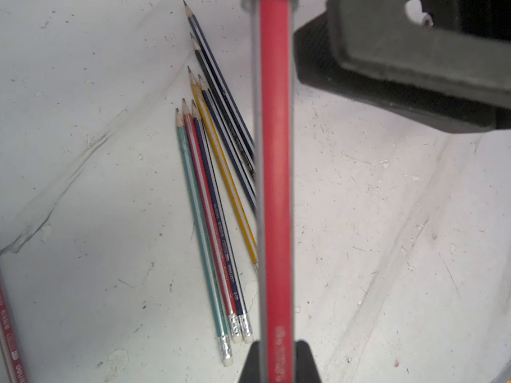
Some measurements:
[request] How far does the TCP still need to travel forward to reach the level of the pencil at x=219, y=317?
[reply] 9.4 cm
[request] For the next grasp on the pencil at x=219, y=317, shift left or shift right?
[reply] Left
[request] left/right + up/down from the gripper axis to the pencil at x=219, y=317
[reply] Left by 4.6 cm, down by 9.0 cm
